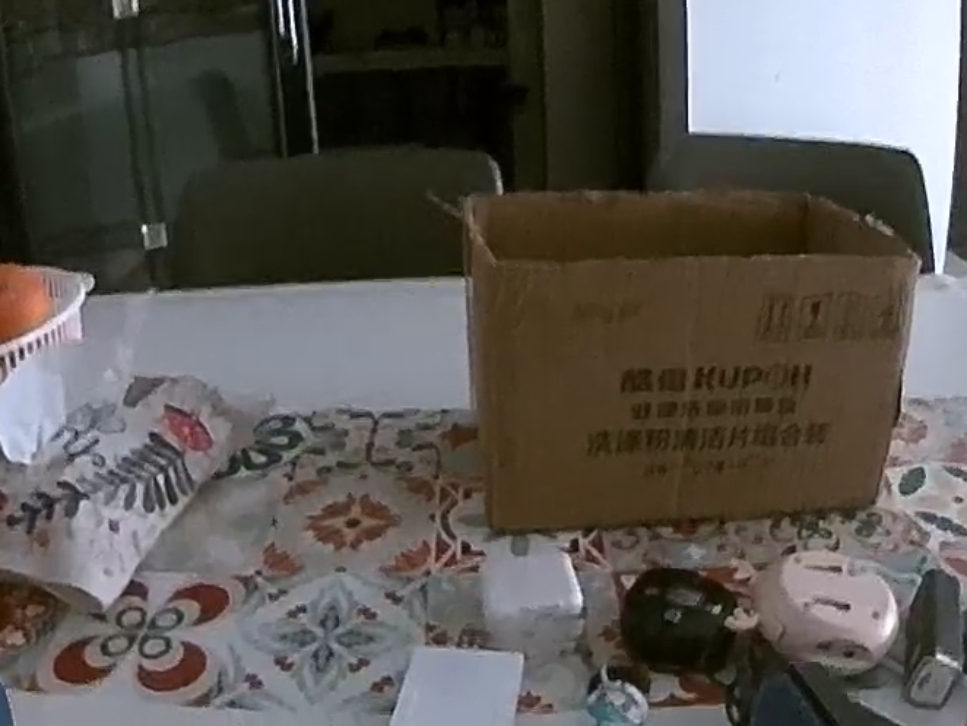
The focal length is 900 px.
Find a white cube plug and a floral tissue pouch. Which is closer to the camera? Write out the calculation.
White cube plug: at (533, 602), depth ≈ 38.5 cm
Floral tissue pouch: at (83, 500), depth ≈ 43.6 cm
Comparison: 38.5 < 43.6
Closer: white cube plug
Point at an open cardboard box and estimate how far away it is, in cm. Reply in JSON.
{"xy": [687, 357], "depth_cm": 42.4}
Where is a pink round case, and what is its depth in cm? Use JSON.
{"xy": [834, 608], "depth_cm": 35.0}
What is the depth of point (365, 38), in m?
1.774
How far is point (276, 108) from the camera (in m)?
1.725
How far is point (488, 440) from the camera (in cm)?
45.5
